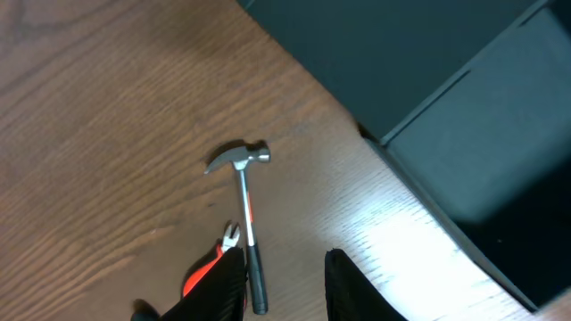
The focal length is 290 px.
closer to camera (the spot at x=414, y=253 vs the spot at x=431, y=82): the spot at x=431, y=82
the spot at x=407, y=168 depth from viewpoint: 28.5 centimetres
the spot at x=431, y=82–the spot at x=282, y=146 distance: 14.6 centimetres
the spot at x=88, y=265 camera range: 32.7 centimetres
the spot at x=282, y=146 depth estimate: 29.4 centimetres
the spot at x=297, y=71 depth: 28.2 centimetres
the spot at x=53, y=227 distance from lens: 32.3 centimetres
